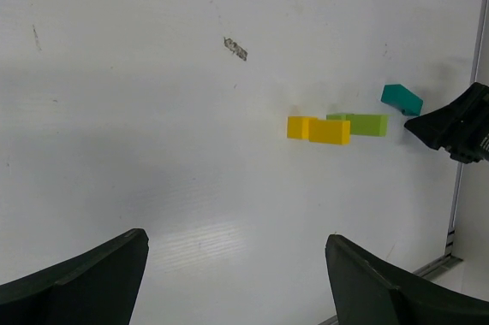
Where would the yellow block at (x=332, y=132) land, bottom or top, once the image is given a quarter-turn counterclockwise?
top
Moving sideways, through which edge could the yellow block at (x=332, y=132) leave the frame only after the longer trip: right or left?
left
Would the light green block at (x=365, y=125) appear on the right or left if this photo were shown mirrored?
left
